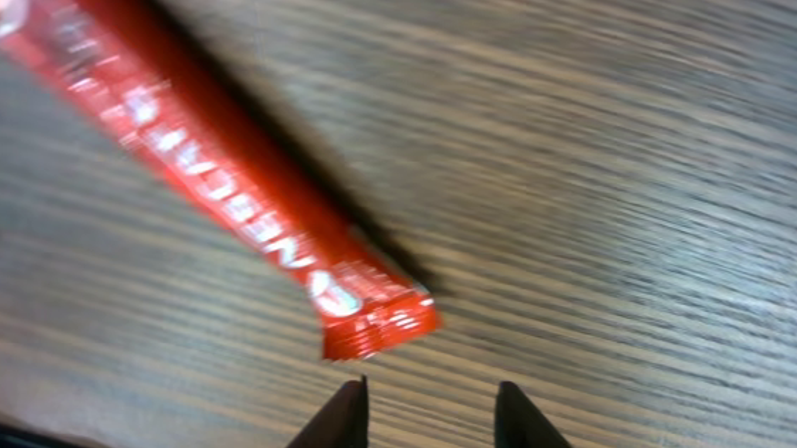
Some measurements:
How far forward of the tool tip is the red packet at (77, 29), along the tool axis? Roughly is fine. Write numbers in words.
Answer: One centimetre
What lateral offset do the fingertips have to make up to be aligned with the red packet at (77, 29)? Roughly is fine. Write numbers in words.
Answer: Left six centimetres
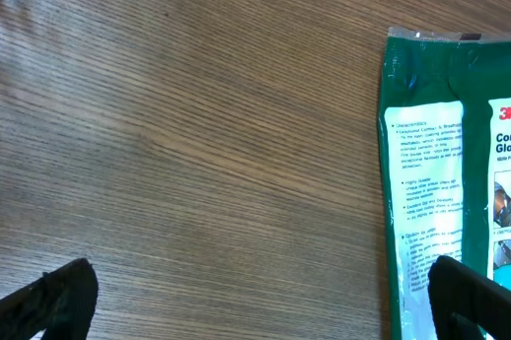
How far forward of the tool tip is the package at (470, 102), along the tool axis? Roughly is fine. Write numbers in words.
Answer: Thirteen centimetres
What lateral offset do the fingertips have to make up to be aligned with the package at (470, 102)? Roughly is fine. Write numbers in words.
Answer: Right thirteen centimetres
